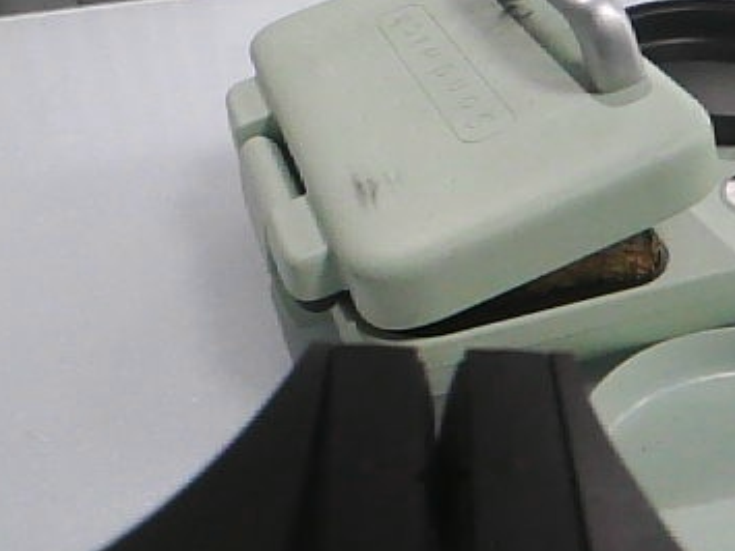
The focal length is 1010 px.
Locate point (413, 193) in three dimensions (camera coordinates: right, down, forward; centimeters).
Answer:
(1.9, -3.4, 41.5)

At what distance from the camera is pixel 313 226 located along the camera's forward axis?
0.435 meters

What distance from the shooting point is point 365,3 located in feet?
1.806

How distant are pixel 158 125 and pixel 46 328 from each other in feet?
0.718

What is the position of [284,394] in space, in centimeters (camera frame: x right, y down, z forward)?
(-0.8, 1.2, 10.4)

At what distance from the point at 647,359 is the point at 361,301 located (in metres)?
0.134

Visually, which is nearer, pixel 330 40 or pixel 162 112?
pixel 330 40

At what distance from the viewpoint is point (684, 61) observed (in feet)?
2.001

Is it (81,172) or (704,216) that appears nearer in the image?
(704,216)

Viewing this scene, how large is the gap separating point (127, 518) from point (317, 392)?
13.57 inches

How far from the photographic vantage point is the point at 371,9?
543mm

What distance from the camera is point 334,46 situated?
20.67 inches

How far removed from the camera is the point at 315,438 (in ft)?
0.317

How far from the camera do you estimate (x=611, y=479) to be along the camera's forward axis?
0.090 m

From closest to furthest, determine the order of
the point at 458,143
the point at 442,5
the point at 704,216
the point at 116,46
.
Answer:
the point at 458,143 → the point at 704,216 → the point at 442,5 → the point at 116,46

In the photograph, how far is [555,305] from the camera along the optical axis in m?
0.421

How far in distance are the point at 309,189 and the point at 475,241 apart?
0.093 metres

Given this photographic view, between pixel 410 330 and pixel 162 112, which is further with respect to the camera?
pixel 162 112

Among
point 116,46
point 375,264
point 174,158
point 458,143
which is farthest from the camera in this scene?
point 116,46

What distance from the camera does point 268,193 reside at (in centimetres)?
47.4

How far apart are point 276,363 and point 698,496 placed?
203mm

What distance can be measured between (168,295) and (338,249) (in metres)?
0.168

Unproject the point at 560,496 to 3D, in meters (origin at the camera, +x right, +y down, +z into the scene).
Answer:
(0.016, 0.019, 0.087)
